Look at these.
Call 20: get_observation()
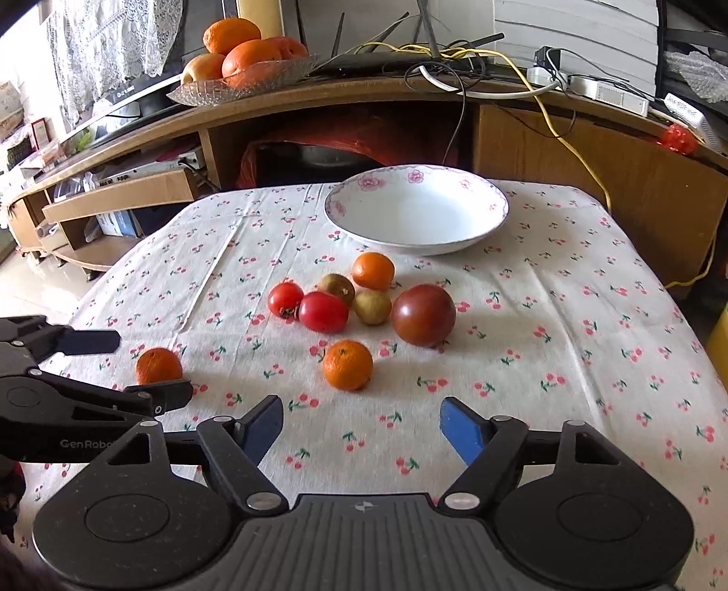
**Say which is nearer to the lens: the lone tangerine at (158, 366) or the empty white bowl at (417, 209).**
The lone tangerine

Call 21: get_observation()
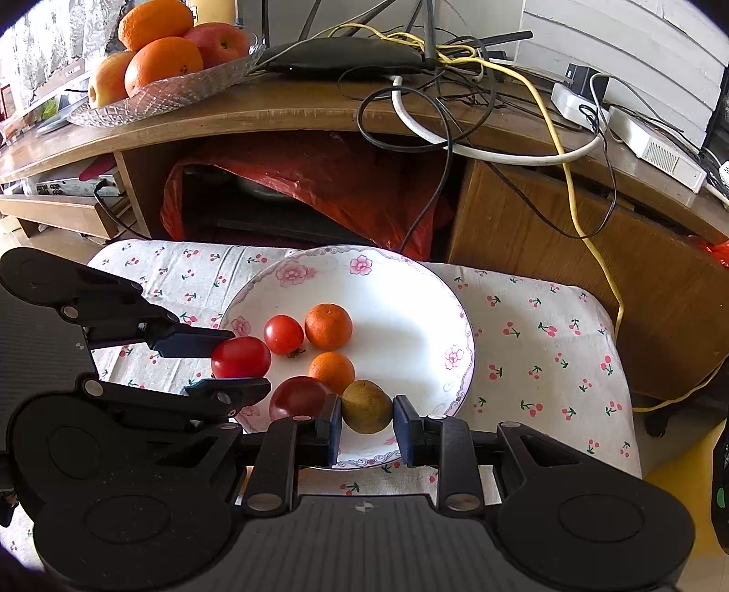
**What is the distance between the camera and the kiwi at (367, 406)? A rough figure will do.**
6 in

